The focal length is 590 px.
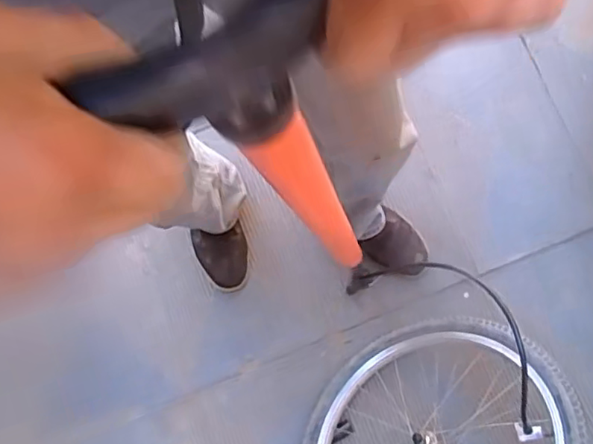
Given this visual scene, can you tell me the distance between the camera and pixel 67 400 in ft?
3.863

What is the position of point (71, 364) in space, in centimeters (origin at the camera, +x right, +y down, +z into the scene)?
(-43.5, 29.0, 120.3)

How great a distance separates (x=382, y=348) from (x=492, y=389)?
213 mm

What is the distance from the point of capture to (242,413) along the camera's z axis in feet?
3.592

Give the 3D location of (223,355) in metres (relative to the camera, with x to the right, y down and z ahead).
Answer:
(-0.135, 0.264, 1.143)

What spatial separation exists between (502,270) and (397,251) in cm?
20.7

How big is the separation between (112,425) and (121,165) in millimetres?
1077

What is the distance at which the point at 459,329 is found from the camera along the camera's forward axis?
3.227 feet

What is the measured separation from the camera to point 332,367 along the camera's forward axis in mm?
1089

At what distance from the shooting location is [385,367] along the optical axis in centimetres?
103.4

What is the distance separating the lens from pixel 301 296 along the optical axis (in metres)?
1.138

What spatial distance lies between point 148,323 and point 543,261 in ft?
2.577

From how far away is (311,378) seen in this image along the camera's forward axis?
1.087m

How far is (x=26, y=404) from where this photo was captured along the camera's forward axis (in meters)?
1.182

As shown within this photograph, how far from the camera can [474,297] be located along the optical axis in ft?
3.572

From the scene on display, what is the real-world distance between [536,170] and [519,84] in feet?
0.574

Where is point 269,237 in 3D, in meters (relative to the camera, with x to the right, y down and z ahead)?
(-0.046, 0.037, 1.169)

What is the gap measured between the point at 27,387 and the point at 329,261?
0.638 m
